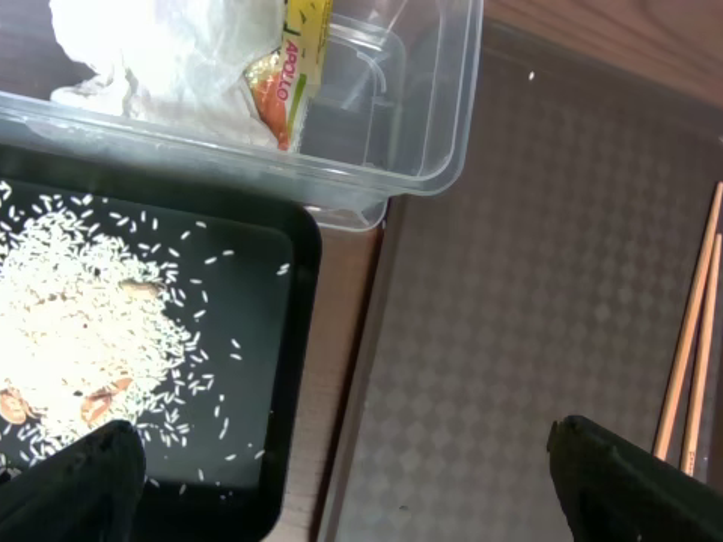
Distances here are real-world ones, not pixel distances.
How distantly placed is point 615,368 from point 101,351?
34.5 centimetres

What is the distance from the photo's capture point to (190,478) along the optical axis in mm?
279

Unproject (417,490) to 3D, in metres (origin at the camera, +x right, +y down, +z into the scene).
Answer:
(0.036, 0.141, 0.314)

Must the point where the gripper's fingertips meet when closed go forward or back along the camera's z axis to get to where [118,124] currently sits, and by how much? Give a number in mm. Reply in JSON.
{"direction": "forward", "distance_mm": 99}

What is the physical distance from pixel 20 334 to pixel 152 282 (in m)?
0.07

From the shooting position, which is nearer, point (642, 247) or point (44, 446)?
point (44, 446)

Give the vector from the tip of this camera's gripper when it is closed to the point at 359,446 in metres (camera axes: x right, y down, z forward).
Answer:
(0.003, 0.076, 0.211)

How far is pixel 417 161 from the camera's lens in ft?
0.80

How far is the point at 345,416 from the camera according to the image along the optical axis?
0.31m

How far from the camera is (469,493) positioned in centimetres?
32.3

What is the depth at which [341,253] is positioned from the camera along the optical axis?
31.5cm

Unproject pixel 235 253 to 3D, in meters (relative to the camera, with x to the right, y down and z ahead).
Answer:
(-0.077, -0.011, 0.297)

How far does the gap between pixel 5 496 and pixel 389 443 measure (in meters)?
0.27

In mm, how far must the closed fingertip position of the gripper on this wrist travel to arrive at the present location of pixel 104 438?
42

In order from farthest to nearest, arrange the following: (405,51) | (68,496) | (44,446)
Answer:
(405,51) → (44,446) → (68,496)

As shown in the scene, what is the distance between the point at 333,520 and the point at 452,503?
80 mm

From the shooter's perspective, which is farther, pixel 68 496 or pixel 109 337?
pixel 109 337

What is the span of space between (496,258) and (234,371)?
0.626ft

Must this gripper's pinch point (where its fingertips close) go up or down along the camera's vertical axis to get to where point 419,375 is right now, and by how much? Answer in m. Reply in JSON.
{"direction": "down", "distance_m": 0.034}

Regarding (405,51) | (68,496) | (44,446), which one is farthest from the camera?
(405,51)

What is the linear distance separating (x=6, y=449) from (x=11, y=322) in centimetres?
6.8

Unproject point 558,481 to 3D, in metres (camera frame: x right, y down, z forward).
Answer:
(0.038, 0.041, 0.096)

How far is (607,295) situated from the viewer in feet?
1.20

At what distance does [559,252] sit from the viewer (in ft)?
1.18

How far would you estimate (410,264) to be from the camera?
0.33 meters

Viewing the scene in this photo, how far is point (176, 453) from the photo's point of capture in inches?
10.95

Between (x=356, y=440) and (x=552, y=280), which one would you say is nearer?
(x=356, y=440)
